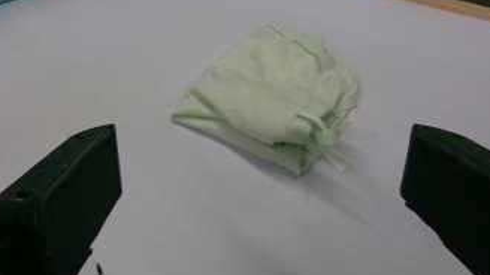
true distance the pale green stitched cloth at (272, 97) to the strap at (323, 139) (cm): 4.1
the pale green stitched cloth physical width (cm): 10.4
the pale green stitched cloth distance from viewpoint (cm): 19.7
